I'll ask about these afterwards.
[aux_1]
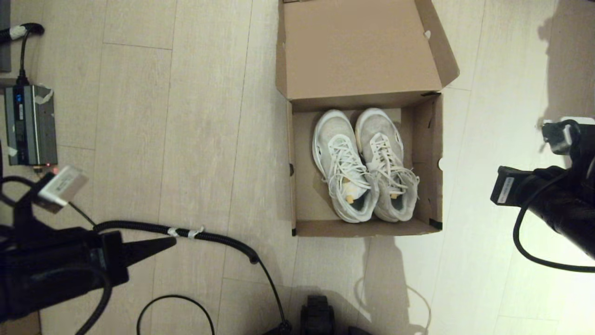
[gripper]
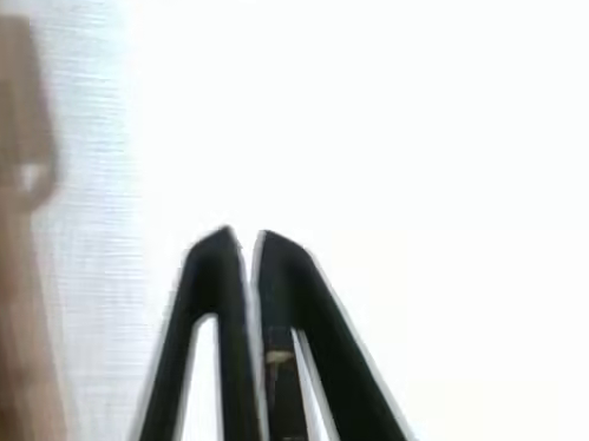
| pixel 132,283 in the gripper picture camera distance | 34.8 cm |
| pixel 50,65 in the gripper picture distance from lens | 30.8 cm |
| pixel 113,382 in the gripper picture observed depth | 35.4 cm |
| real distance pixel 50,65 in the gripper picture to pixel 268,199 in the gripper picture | 12.0 cm |
